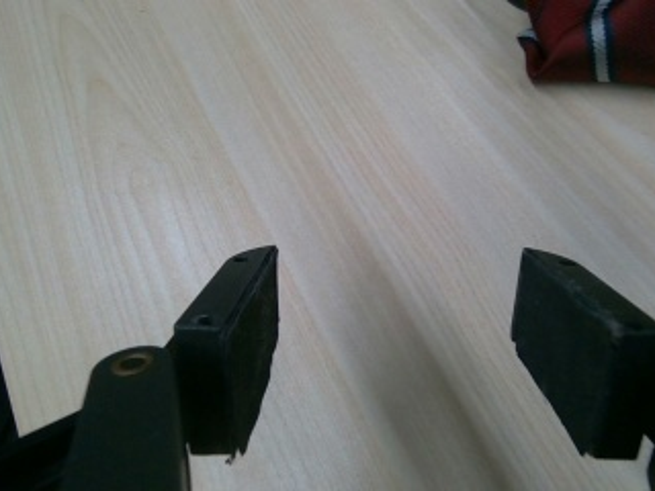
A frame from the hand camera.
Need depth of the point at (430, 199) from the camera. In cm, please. 15.2 cm.
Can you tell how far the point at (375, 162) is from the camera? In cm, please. I'd estimate 15.9 cm.
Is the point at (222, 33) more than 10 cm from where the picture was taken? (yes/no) yes
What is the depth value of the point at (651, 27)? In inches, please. The camera is 5.3 in from the point at (651, 27).
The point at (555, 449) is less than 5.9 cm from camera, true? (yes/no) no
